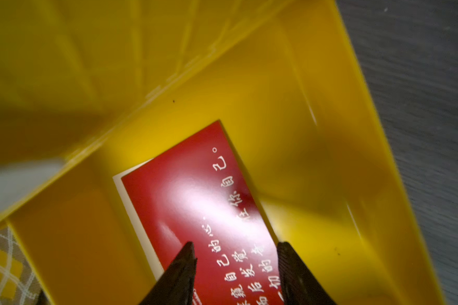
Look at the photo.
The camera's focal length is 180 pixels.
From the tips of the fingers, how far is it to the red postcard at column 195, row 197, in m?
0.059
